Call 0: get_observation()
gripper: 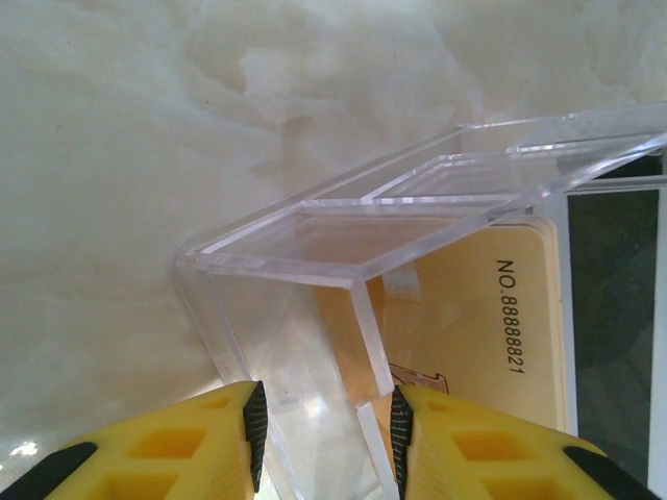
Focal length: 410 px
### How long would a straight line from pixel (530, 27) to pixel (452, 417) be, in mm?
Roughly 129 mm.

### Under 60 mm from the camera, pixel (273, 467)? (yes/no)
no

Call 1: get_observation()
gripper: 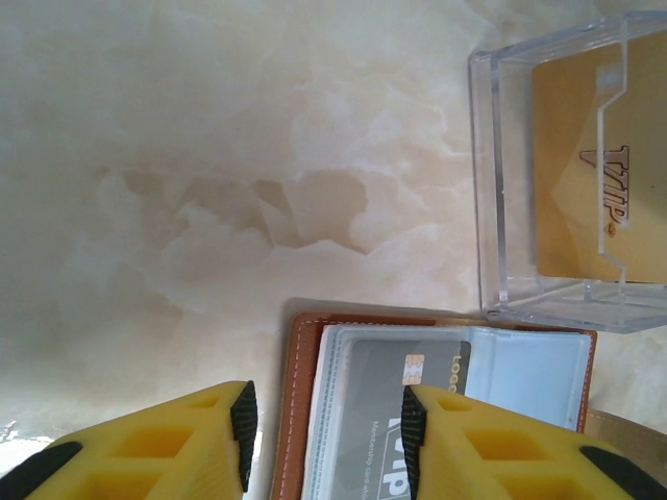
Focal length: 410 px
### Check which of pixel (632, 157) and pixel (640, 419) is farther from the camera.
I'd go with pixel (640, 419).

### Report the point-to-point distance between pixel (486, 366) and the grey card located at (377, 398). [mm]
Around 51 mm, point to point.

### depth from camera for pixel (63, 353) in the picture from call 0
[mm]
82 mm or so.

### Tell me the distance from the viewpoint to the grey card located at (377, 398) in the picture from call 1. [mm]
Approximately 140 mm.

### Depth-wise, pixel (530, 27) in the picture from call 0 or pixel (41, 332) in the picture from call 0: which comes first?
That's pixel (41, 332) in the picture from call 0.

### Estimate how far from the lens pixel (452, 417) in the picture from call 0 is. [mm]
That's 72 mm.

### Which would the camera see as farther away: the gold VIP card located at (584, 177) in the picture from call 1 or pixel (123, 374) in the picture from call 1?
The gold VIP card located at (584, 177) in the picture from call 1 is the farther one.

